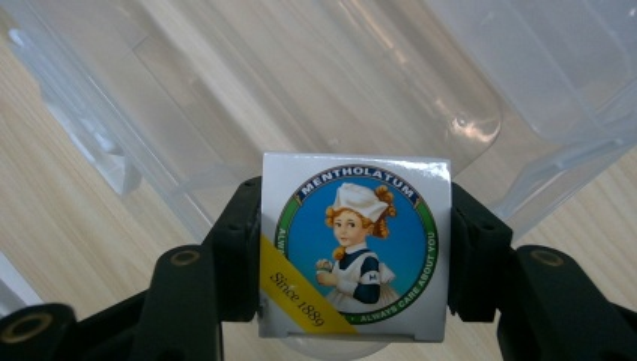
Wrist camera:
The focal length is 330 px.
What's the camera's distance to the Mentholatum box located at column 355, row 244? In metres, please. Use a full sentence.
From where the picture was taken, the Mentholatum box located at column 355, row 244 is about 0.080 m away.
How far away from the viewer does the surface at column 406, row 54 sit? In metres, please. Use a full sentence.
From where the picture was taken, the surface at column 406, row 54 is about 0.227 m away.
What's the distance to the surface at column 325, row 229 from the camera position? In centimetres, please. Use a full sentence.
From the viewpoint of this photo, the surface at column 325, row 229 is 8.0 cm away.
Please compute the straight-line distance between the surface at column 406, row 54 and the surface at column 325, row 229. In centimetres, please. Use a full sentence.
Going straight from the surface at column 406, row 54 to the surface at column 325, row 229 covers 18.7 cm.
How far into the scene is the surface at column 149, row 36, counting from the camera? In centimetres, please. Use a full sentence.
The depth of the surface at column 149, row 36 is 22.7 cm.
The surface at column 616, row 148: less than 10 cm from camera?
no
